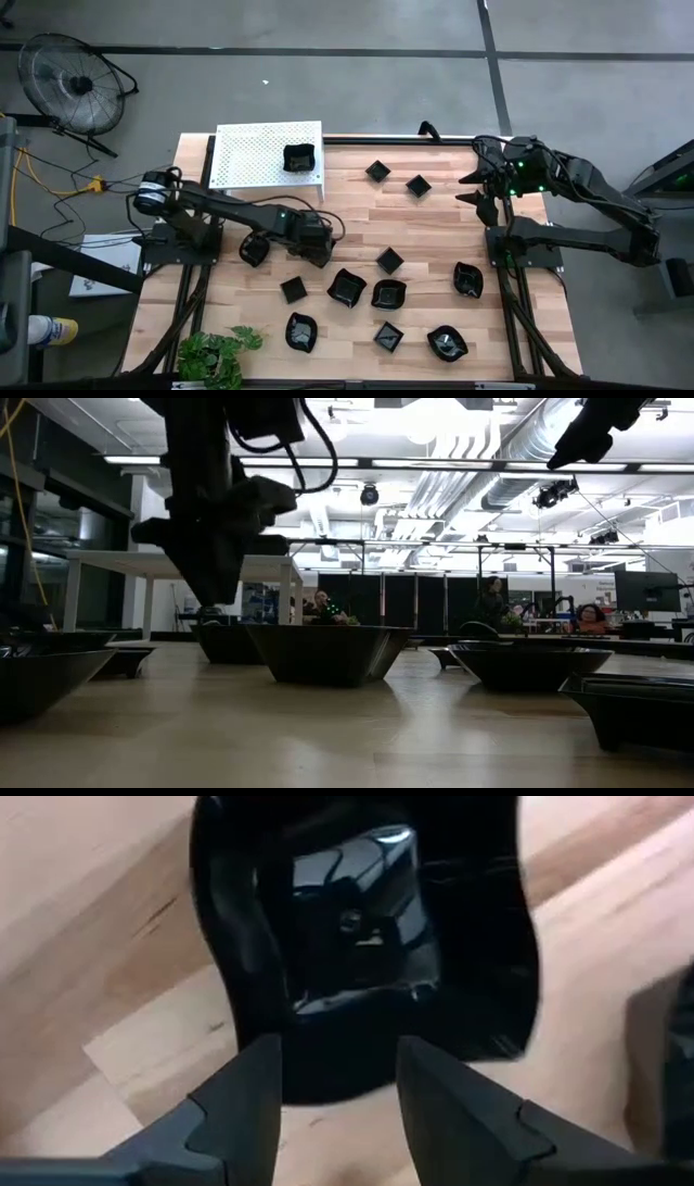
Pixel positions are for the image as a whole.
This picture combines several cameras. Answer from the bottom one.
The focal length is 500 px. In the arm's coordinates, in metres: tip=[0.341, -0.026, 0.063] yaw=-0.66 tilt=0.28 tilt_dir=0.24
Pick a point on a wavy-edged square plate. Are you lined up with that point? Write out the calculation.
Wavy-edged square plate: at (360, 926)
Spot straight below the gripper: (316, 1026)
Error right in the image ≈ 0.012 m
Error up in the image ≈ 0.028 m
Image right, in the arm's axes = (cos(yaw), sin(yaw)) = (cos(-0.66), sin(-0.66)) = (0.790, -0.613)
Image up, in the arm's axes = (-sin(yaw), cos(yaw)) = (0.613, 0.790)
Move = error right * image right + error up * image up = 0.012 * (0.790, -0.613) + 0.028 * (0.613, 0.790) = (0.027, 0.015) m
New position = tip + move = (0.341, -0.026) + (0.027, 0.015) = (0.368, -0.011) m
Length of the move = sqrt(0.027^2 + 0.015^2) = 0.031 m
Lined up (within 0.02 m)? 0.031 >= 0.02, so no
